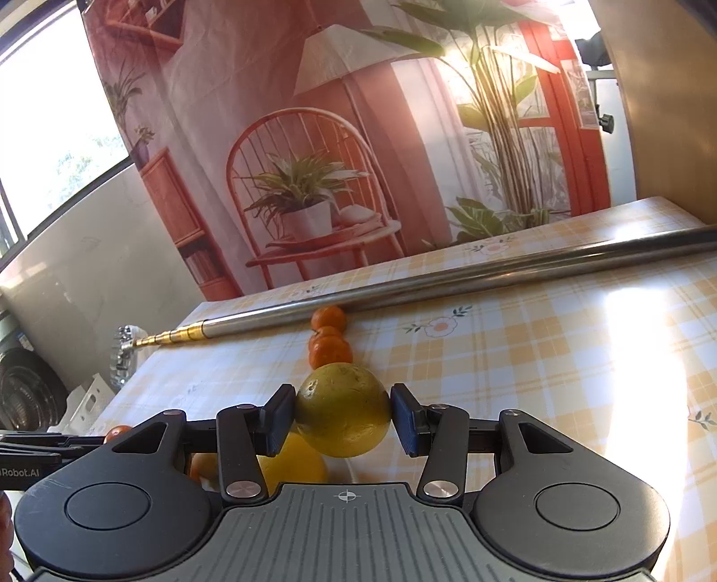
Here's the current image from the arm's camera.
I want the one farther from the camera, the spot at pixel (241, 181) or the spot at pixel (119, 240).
the spot at pixel (119, 240)
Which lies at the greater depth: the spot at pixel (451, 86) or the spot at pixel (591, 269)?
the spot at pixel (451, 86)
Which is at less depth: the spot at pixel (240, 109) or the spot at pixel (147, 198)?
the spot at pixel (240, 109)
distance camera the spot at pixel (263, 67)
about 60.4 centimetres
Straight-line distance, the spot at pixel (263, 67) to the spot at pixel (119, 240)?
about 94.5 centimetres
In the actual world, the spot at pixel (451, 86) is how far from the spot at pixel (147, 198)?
about 116.7 centimetres
